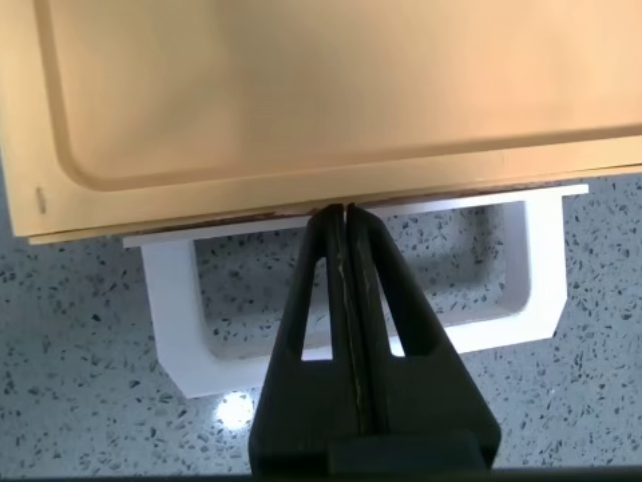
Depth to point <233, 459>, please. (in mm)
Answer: 186
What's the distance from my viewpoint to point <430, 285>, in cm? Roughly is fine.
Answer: 20
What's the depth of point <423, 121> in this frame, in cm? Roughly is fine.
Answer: 11
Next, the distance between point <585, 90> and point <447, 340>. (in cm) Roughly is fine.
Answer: 9
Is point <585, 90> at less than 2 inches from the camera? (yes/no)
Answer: No
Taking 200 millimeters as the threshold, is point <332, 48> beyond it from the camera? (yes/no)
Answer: No
